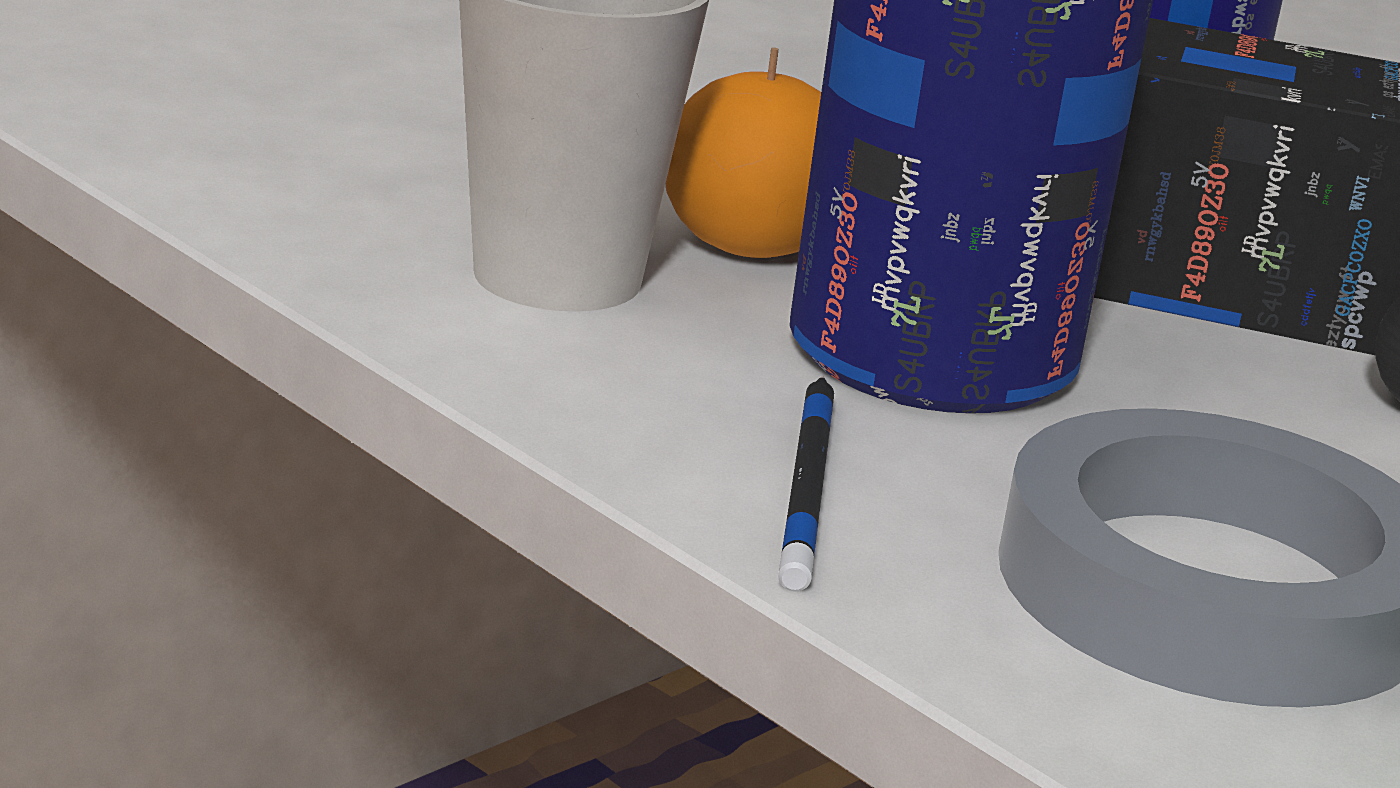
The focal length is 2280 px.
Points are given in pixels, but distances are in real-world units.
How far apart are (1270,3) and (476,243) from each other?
12.26 inches

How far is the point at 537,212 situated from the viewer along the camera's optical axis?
2.208ft

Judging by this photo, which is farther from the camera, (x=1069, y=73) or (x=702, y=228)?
(x=702, y=228)

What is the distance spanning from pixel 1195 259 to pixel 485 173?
23.1 cm

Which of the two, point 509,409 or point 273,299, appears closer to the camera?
point 509,409

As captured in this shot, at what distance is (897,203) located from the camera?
628 millimetres

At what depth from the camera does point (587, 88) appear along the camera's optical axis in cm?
65.1

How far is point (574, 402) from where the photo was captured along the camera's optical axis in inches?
24.95

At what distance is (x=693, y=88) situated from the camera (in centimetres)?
90.3

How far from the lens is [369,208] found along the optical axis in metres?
0.75

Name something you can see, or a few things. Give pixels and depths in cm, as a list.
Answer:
- pen (807, 488): 58.5 cm

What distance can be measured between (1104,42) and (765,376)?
13.7cm

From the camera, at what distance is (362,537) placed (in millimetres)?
1395

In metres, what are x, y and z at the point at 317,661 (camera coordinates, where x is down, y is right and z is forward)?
(0.165, -0.236, 1.410)

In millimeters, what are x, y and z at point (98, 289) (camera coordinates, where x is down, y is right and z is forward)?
(-55, -314, 1190)

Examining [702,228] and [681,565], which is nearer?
[681,565]

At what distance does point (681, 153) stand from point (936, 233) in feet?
0.41

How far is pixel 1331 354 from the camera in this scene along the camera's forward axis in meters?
0.73
